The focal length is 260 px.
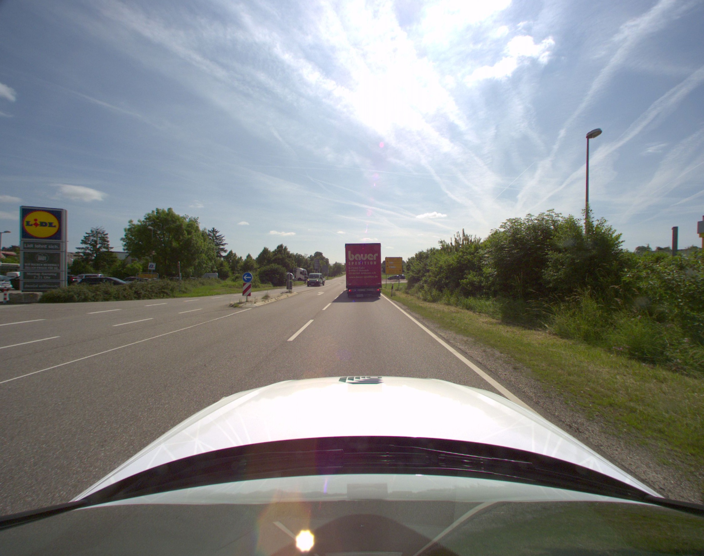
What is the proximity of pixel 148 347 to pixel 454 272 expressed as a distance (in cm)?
1538

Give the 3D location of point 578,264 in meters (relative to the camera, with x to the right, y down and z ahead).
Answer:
(6.63, -0.36, 7.87)

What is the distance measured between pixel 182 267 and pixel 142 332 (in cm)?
2286

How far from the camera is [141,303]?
1655cm

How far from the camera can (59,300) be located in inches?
630

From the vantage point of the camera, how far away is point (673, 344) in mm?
4549

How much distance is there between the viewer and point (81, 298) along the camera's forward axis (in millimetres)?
16526

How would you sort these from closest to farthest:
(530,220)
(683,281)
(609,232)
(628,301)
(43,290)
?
(683,281) < (628,301) < (609,232) < (530,220) < (43,290)

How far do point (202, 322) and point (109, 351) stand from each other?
3.56 m

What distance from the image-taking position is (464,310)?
12.2 metres

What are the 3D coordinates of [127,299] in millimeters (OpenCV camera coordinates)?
(-15996, 1585, 18336)

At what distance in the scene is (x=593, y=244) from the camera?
768cm

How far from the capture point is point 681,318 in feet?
16.1

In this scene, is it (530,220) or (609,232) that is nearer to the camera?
(609,232)

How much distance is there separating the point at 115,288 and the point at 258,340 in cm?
1900

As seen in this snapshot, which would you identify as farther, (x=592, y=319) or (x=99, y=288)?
(x=99, y=288)

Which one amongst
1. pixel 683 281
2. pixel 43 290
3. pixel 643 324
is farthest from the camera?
pixel 43 290

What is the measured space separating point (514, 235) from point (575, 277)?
126 inches

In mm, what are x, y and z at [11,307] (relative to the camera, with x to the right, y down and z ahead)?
(-17759, 1599, 13537)

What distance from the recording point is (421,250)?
3647 centimetres

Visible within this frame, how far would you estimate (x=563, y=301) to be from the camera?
787cm

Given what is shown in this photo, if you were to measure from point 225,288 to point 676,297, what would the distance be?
3409 cm

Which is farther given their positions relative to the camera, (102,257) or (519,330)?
(102,257)
